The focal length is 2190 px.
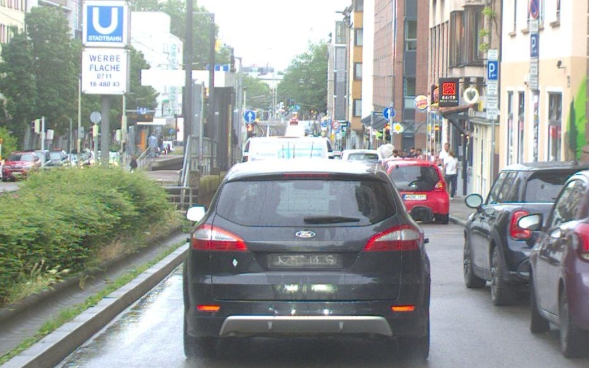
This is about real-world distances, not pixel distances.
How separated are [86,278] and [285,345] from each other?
474 cm

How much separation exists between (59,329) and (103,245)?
316 inches

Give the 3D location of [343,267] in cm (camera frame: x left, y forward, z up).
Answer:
(-33, 1483, -56)

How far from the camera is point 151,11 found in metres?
38.0

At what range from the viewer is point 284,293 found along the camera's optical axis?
48.8ft

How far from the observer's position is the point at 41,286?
64.2ft

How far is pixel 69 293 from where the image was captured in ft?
63.3

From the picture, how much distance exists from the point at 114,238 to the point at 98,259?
1897 mm

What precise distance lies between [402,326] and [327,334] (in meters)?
0.52

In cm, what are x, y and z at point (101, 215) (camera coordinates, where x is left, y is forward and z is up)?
(205, 2325, -33)

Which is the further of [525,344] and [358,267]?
[525,344]

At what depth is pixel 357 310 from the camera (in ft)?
48.4

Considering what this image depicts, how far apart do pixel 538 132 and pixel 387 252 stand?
4167 cm

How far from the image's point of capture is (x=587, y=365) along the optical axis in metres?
16.4

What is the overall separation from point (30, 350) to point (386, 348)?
2506 millimetres

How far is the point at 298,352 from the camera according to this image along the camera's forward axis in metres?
14.9

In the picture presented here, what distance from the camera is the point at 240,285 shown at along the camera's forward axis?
14978 millimetres

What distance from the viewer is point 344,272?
14836 millimetres

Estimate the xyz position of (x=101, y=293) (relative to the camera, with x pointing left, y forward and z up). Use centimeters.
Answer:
(193, 2196, -109)
